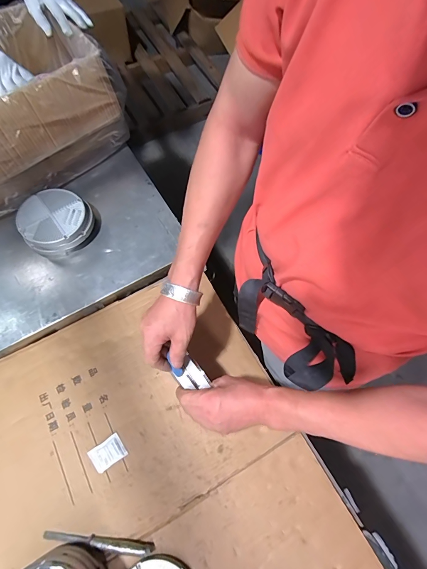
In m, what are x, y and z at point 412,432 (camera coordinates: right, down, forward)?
(0.204, 0.151, 0.322)

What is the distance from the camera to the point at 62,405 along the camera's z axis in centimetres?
59.1

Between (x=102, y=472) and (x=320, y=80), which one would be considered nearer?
(x=320, y=80)

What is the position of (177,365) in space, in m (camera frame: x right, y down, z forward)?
(-0.054, 0.121, 0.469)

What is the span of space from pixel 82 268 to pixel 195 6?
5.316ft

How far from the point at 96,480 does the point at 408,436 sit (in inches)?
19.42

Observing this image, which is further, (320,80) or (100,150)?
(100,150)

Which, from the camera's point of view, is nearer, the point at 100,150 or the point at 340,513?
the point at 340,513

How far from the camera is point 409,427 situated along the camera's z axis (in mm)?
324

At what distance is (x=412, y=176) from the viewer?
20.8 cm

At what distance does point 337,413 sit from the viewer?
0.372 m

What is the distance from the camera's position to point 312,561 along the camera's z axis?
0.492m

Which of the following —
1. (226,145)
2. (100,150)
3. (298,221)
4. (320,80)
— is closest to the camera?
(320,80)

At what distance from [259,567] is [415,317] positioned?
19.03 inches

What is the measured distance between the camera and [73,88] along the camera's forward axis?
0.634 metres

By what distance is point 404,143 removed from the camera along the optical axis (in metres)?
0.200

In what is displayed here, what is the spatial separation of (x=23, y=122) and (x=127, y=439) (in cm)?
63.2

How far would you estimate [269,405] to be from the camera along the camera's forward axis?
42.7cm

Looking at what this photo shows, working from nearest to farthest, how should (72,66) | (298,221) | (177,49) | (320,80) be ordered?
(320,80) < (298,221) < (72,66) < (177,49)

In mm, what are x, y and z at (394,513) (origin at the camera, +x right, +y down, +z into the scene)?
(666, 844, 1155)

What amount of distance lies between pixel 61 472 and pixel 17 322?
0.954 feet

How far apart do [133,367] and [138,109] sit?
146.7cm

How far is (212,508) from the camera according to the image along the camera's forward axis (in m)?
0.529
